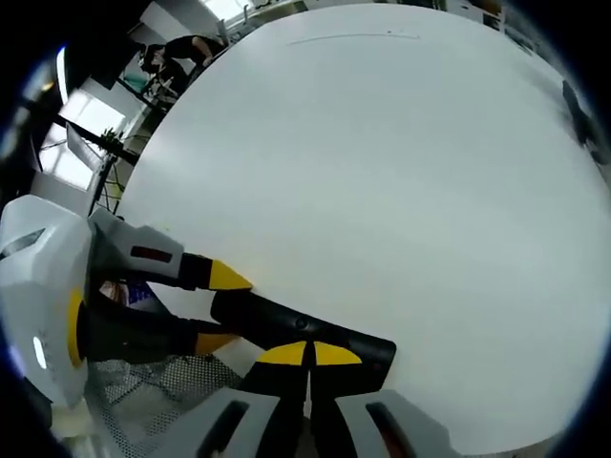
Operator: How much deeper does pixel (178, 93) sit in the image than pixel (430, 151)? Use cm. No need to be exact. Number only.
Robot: 123
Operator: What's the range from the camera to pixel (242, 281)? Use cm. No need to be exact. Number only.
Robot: 16
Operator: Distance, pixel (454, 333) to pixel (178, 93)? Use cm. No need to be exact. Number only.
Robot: 258
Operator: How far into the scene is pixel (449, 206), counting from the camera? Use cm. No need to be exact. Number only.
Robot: 12
